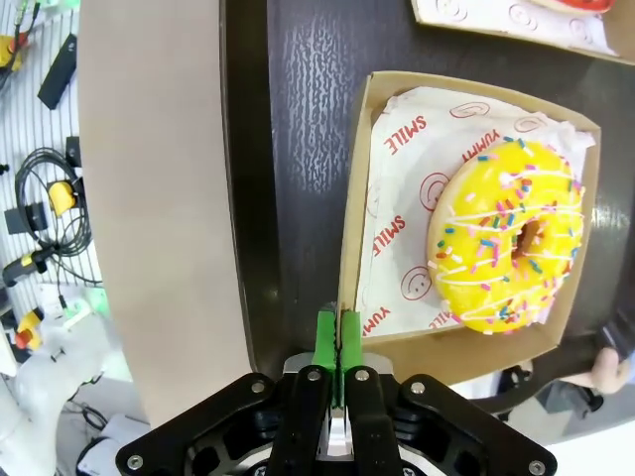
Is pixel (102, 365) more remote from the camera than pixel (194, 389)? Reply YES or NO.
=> YES
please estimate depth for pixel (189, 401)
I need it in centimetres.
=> 52.8 cm
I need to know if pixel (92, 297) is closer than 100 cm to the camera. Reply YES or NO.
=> YES
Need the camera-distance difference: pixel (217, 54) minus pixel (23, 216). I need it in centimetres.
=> -22.7 cm
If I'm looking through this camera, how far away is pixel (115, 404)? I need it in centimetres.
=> 182.1 cm
